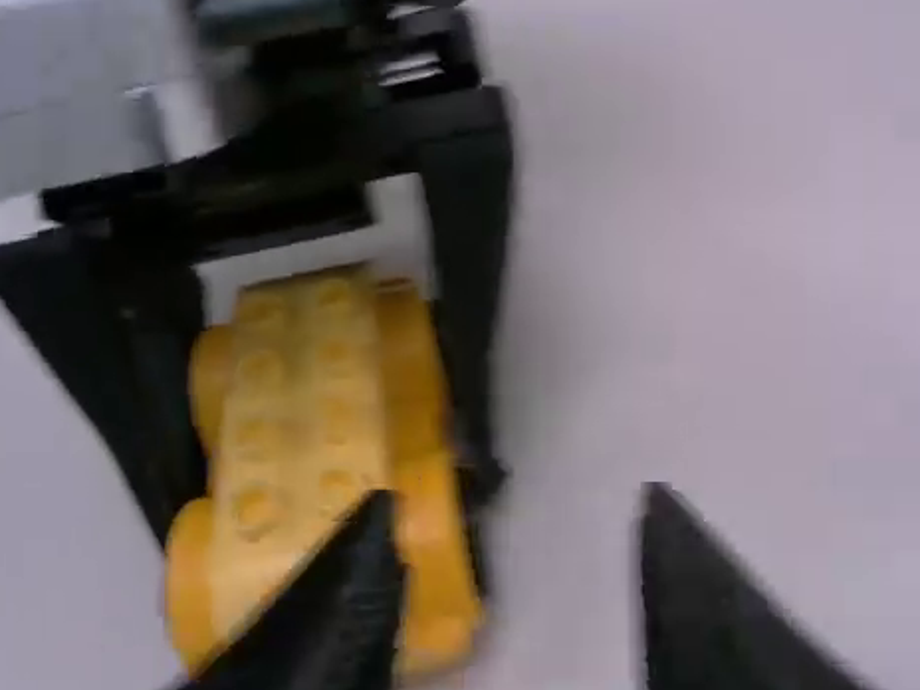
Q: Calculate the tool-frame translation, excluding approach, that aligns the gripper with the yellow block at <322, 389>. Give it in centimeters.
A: The sideways and vertical offset from the gripper's axis to the yellow block at <322, 389> is 4.2 centimetres to the left and 2.6 centimetres down.
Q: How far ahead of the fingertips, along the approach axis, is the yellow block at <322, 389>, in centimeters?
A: Approx. 6.3 centimetres.
